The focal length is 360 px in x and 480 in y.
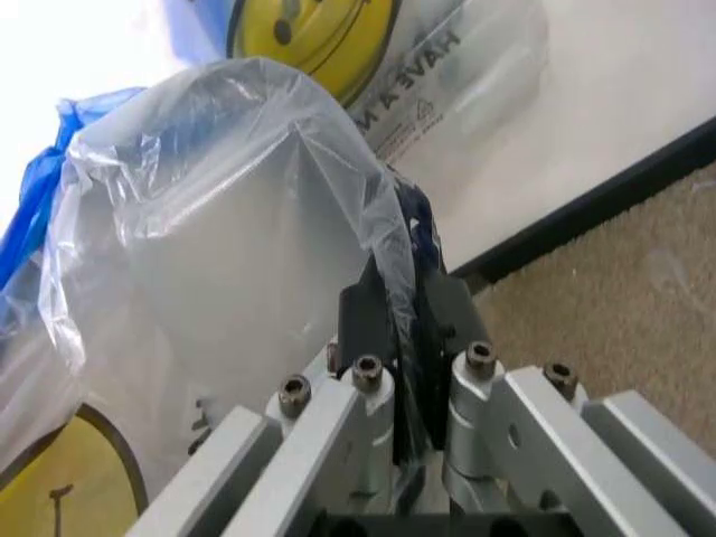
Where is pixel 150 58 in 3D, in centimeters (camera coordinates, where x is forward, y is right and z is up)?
(34.0, -19.3, 15.3)

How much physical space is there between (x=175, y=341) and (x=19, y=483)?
85mm

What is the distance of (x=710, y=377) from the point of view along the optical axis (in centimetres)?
35.8

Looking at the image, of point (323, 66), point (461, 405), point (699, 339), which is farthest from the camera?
point (699, 339)

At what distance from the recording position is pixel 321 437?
6.7cm

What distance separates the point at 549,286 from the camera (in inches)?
19.39

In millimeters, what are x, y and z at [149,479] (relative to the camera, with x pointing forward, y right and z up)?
(173, -98, -74)

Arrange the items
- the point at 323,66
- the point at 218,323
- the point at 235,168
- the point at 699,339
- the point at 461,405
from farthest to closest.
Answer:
the point at 699,339
the point at 323,66
the point at 218,323
the point at 235,168
the point at 461,405

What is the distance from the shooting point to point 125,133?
0.148 m

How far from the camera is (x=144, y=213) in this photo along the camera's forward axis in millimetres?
150

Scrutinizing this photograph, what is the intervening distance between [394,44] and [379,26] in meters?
0.019

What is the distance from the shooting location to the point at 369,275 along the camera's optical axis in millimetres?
116

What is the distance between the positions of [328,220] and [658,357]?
436 mm

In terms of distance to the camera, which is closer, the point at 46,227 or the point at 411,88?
the point at 46,227

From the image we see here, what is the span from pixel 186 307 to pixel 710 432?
466 millimetres

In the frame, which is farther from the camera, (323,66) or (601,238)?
(601,238)

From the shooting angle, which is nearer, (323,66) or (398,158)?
(323,66)

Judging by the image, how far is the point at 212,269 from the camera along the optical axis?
0.150m

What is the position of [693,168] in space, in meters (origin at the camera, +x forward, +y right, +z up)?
(0.430, 0.409, 0.095)

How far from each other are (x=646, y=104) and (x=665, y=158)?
0.229 ft

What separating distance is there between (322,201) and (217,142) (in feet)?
0.149

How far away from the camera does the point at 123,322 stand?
166mm

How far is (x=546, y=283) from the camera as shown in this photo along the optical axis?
496 millimetres
